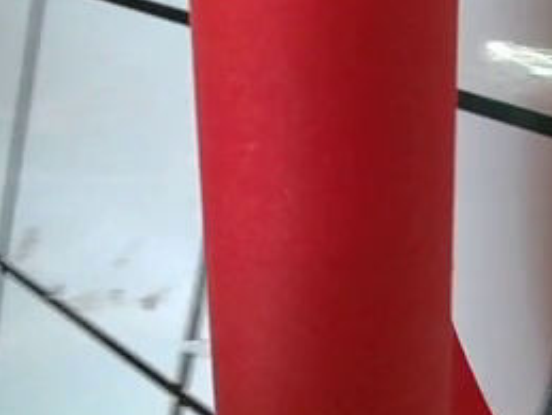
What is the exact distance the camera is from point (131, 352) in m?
0.252

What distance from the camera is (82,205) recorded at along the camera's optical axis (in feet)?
0.869

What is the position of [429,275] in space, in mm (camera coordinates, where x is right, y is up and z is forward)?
(9, -4, 50)

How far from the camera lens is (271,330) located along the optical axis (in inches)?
1.95

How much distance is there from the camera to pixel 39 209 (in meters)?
0.281

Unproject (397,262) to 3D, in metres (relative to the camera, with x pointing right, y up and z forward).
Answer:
(0.007, -0.003, 0.048)

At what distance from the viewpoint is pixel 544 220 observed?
0.160m

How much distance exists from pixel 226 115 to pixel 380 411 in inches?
0.78

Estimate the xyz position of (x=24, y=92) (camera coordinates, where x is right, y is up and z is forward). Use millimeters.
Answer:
(-84, 39, 284)

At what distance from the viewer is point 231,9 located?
47mm

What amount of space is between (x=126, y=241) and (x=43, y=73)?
0.067 metres

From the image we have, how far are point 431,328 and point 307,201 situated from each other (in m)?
0.011

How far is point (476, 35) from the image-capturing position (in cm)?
16.7

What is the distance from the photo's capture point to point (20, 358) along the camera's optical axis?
0.965 ft

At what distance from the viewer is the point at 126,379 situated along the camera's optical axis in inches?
9.98
